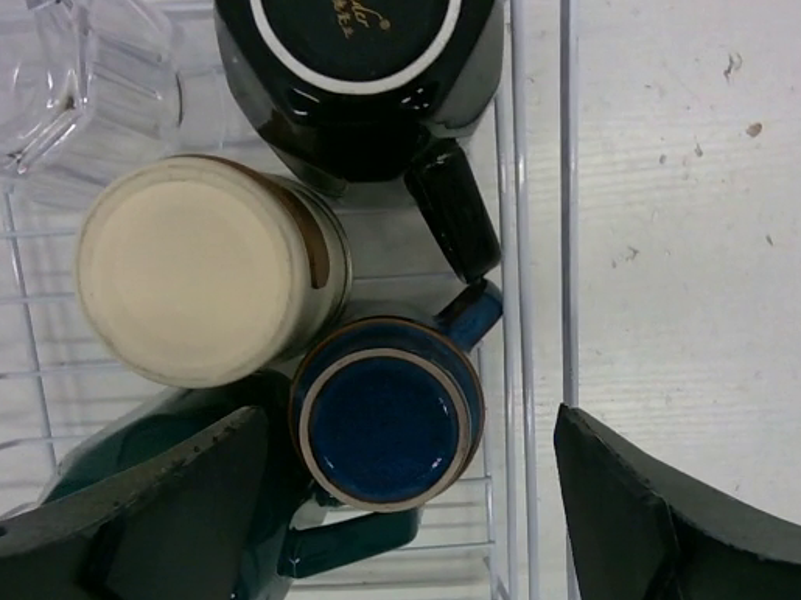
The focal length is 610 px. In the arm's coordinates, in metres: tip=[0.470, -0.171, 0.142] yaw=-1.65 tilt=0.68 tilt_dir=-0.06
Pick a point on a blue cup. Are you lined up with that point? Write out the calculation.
Blue cup: pixel (386, 431)
Where the gripper would land if it went straight down: (411, 412)
Gap right in the image ≈ -0.008 m
Gap up in the image ≈ -0.006 m
Image right, in the arm's axes = (cos(yaw), sin(yaw)) = (cos(-1.65), sin(-1.65)) = (-0.079, -0.997)
Image up, in the arm's axes = (-sin(yaw), cos(yaw)) = (0.997, -0.079)
Move = gap right · image right + gap up · image up = -0.008 · (-0.079, -0.997) + (-0.006) · (0.997, -0.079) = (-0.005, 0.008) m
New position = tip + move = (0.470, -0.171) + (-0.005, 0.008) = (0.465, -0.163) m
Distance to move = √((-0.005)² + 0.008²) = 0.009 m
Lined up (within 0.02 m)? 0.009 < 0.02, so yes
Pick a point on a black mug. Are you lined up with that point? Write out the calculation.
Black mug: pixel (355, 48)
Where the gripper would land if it went straight down: (411, 412)
Gap right in the image ≈ -0.011 m
Gap up in the image ≈ 0.091 m
Image right, in the arm's axes = (cos(yaw), sin(yaw)) = (cos(-1.65), sin(-1.65)) = (-0.079, -0.997)
Image up, in the arm's axes = (-sin(yaw), cos(yaw)) = (0.997, -0.079)
Move = gap right · image right + gap up · image up = -0.011 · (-0.079, -0.997) + 0.091 · (0.997, -0.079) = (0.092, 0.004) m
New position = tip + move = (0.470, -0.171) + (0.092, 0.004) = (0.562, -0.167) m
Distance to move = √(0.092² + 0.004²) = 0.092 m
Lined up (within 0.02 m)? 0.092 ≥ 0.02, so no
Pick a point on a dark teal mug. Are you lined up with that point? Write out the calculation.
Dark teal mug: pixel (103, 448)
Where the gripper would land if it went straight down: (411, 412)
Gap right in the image ≈ -0.087 m
Gap up in the image ≈ -0.009 m
Image right, in the arm's axes = (cos(yaw), sin(yaw)) = (cos(-1.65), sin(-1.65)) = (-0.079, -0.997)
Image up, in the arm's axes = (-sin(yaw), cos(yaw)) = (0.997, -0.079)
Move = gap right · image right + gap up · image up = -0.087 · (-0.079, -0.997) + (-0.009) · (0.997, -0.079) = (-0.002, 0.087) m
New position = tip + move = (0.470, -0.171) + (-0.002, 0.087) = (0.468, -0.084) m
Distance to move = √((-0.002)² + 0.087²) = 0.087 m
Lined up (within 0.02 m)? 0.087 ≥ 0.02, so no
